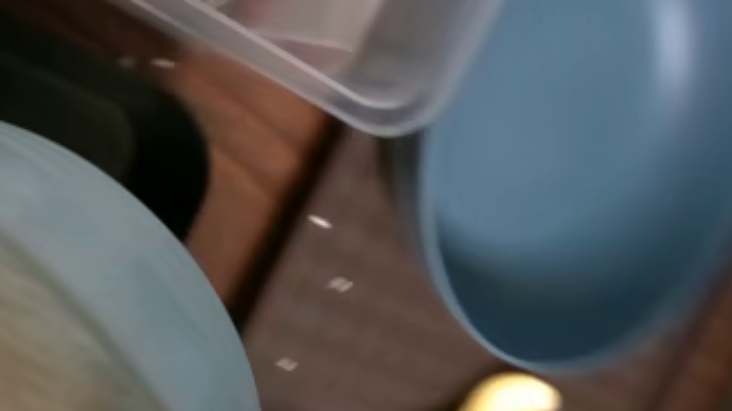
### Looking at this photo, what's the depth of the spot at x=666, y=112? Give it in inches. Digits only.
14.3

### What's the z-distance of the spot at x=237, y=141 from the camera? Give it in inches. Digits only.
10.0

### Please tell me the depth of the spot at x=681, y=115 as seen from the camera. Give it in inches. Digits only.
14.3

